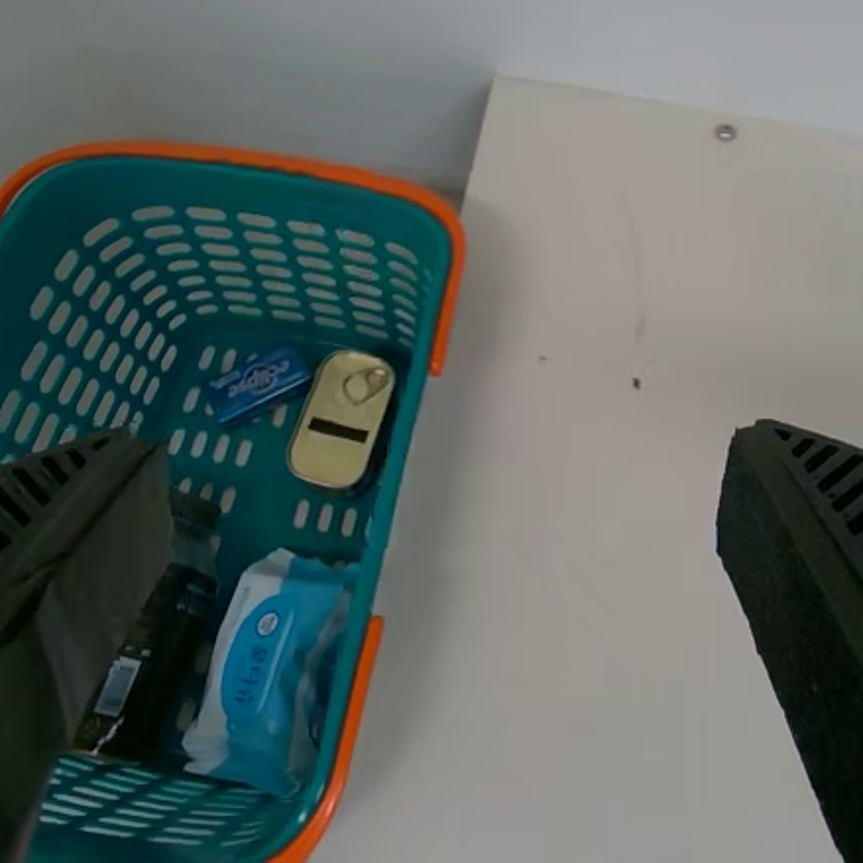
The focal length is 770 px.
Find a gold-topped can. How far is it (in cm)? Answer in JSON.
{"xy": [345, 421], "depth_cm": 54.5}
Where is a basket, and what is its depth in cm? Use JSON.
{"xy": [384, 494], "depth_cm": 36.8}
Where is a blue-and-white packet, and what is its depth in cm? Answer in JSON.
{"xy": [274, 673], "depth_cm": 45.8}
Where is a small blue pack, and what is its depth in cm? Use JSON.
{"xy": [262, 384], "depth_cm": 58.1}
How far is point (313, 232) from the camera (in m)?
0.506
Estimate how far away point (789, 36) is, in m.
0.484
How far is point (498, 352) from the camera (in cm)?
47.0
